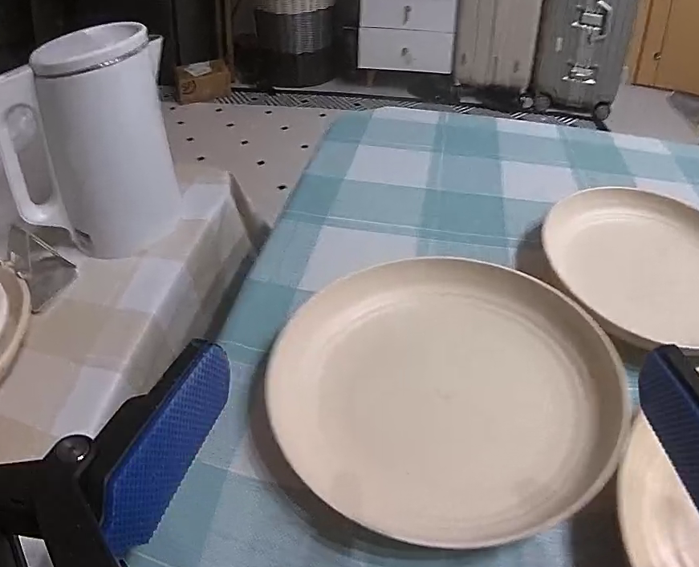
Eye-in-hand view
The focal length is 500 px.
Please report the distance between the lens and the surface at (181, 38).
Estimated at 6.5 ft.

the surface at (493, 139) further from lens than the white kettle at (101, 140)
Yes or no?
Yes

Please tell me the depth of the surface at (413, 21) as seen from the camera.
It's roughly 5.9 ft from the lens.

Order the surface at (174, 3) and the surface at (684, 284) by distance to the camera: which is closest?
the surface at (684, 284)

